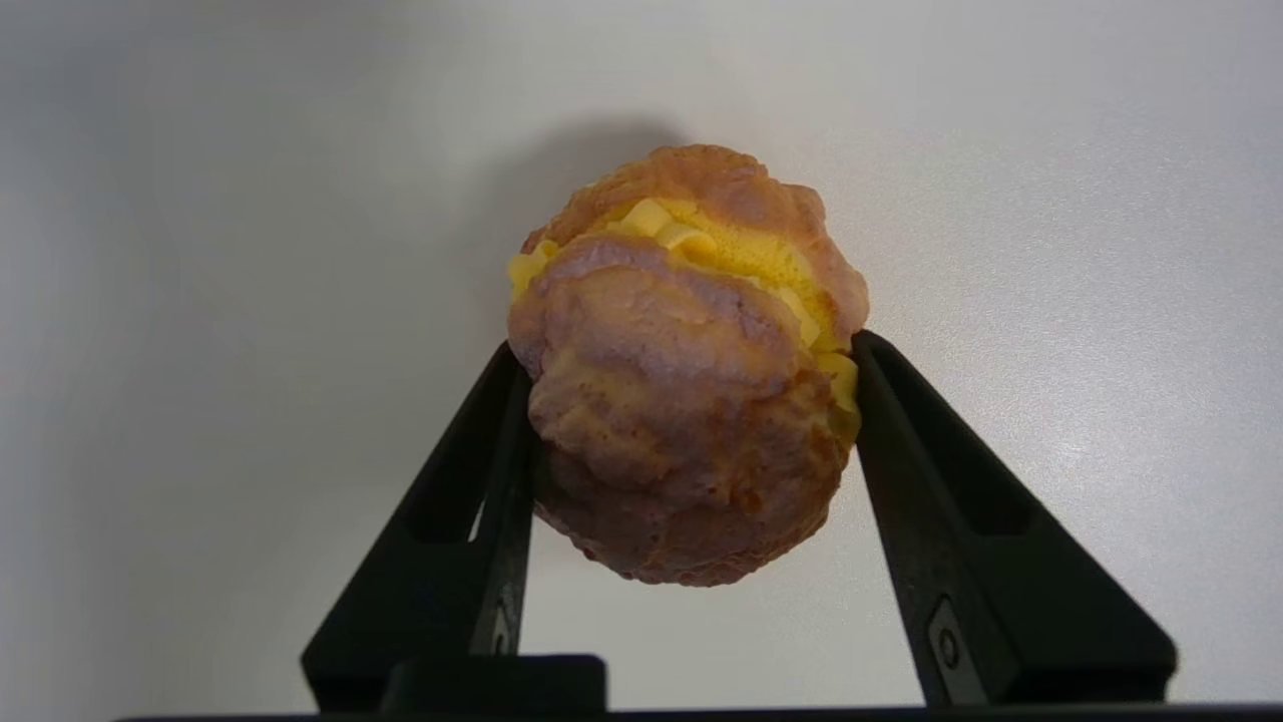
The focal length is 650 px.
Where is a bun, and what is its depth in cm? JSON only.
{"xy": [687, 366], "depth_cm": 8.7}
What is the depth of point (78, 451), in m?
0.178
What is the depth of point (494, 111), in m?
0.146
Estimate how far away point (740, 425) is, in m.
0.090
